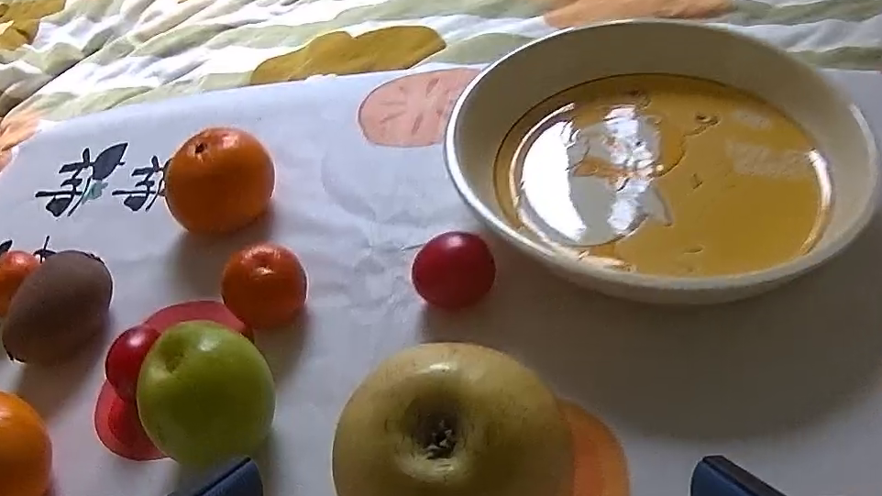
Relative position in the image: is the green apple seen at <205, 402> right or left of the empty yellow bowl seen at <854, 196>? left
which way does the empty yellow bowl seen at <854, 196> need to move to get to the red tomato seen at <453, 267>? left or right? left
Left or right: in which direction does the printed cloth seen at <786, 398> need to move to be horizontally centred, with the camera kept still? left
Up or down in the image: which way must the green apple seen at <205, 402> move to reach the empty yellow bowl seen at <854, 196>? up
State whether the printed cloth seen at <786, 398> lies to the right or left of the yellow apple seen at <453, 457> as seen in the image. right
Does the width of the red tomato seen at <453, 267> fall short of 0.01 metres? no
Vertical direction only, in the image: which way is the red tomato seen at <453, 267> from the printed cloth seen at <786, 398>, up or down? up
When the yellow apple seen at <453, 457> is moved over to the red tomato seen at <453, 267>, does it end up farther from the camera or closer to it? farther
